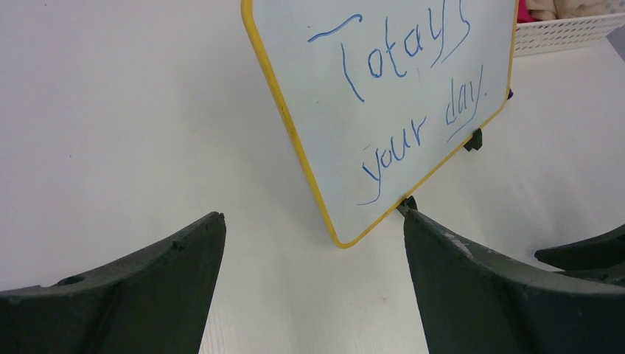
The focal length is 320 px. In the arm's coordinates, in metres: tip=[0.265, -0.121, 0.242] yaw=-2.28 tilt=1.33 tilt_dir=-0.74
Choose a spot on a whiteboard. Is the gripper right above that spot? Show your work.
Whiteboard: at (387, 70)
Where the gripper would land: (287, 284)
Offset right in the image ≈ 0.079 m
Offset up in the image ≈ 0.168 m
Image right, in the arm's axes = (cos(yaw), sin(yaw)) = (cos(-2.28), sin(-2.28)) = (-0.651, -0.759)
Image up, in the arm's axes = (-sin(yaw), cos(yaw)) = (0.759, -0.651)
Move = offset right · image right + offset up · image up = 0.079 · (-0.651, -0.759) + 0.168 · (0.759, -0.651) = (0.076, -0.169) m
New position = tip + move = (0.265, -0.121) + (0.076, -0.169) = (0.341, -0.290) m
Length of the move = √(0.076² + (-0.169)²) = 0.185 m
Lined up (within 0.02 m)? 0.185 ≥ 0.02, so no
